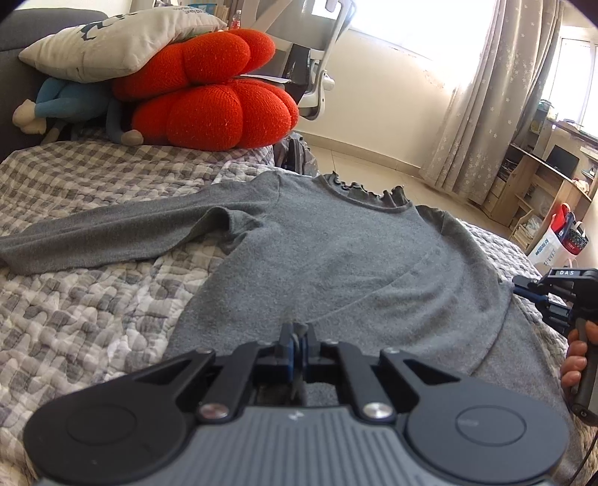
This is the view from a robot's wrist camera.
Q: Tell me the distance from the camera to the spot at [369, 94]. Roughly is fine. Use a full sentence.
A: Looking through the camera, the spot at [369, 94] is about 1861 mm away.
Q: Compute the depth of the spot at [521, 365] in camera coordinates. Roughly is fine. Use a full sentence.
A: The distance from the camera to the spot at [521, 365] comes out to 190 mm.
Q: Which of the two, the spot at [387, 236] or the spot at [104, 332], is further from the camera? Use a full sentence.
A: Comparing the spot at [104, 332] and the spot at [387, 236], the more distant object is the spot at [387, 236].
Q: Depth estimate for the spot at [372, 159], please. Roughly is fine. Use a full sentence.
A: Measured from the camera, the spot at [372, 159] is 2165 mm away.
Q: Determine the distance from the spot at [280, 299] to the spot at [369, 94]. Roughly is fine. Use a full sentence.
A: The direct distance between the spot at [280, 299] and the spot at [369, 94] works out to 2227 mm.
